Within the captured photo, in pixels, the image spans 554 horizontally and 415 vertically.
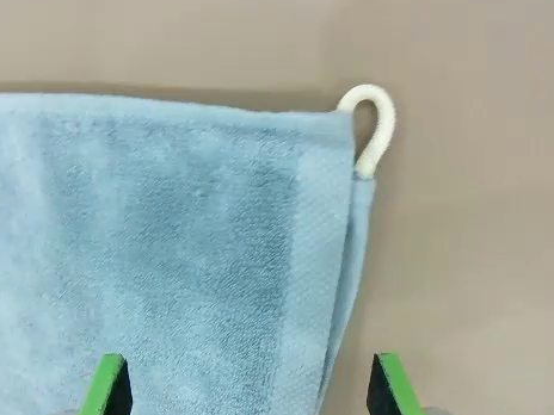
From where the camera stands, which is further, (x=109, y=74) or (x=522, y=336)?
(x=522, y=336)

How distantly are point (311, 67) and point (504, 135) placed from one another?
7.6cm

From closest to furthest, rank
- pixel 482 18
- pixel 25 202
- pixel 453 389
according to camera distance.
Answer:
pixel 482 18 → pixel 25 202 → pixel 453 389

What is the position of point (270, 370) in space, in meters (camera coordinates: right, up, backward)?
(-0.002, -0.064, -0.162)

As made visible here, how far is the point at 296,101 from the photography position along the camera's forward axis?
144 millimetres

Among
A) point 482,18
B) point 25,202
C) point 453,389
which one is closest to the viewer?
point 482,18

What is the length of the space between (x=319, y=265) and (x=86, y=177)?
0.301 feet

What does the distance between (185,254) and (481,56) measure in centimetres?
13.0

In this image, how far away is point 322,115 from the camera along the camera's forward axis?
0.14 metres

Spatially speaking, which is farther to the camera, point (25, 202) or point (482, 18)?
point (25, 202)

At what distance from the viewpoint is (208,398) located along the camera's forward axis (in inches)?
6.68

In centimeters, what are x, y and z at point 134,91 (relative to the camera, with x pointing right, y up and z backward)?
(-4.9, 4.2, -14.4)

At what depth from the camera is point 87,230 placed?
157 millimetres

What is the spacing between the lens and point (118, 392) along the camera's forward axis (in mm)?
115

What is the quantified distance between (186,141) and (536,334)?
0.17 metres

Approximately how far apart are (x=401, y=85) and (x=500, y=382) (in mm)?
144

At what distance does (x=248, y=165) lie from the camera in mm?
145

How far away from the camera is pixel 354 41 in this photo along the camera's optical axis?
0.14 m

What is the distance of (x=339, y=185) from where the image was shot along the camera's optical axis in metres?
0.14

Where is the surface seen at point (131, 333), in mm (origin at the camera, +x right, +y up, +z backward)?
(-60, -52, -166)

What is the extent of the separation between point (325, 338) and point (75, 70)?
5.35 inches

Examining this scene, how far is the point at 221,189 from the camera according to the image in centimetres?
14.7
